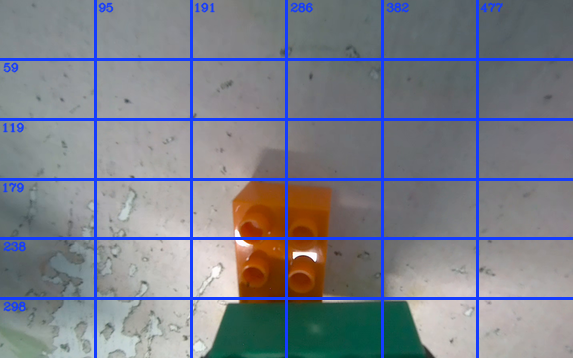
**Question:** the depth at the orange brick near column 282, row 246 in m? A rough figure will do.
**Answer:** Approx. 0.09 metres.

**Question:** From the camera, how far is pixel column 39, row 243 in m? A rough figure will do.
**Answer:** Approx. 0.14 metres.

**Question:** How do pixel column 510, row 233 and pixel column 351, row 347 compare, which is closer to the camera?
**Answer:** Pixel column 351, row 347.

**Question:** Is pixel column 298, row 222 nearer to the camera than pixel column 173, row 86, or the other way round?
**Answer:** Pixel column 298, row 222.

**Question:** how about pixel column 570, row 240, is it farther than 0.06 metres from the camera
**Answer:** Yes.

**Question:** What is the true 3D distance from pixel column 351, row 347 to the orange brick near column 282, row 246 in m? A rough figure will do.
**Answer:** Approx. 0.03 metres.

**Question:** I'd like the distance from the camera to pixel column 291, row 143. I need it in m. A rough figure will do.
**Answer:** Approx. 0.10 metres.

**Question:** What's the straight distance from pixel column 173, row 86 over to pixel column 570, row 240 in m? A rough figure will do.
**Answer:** Approx. 0.16 metres.

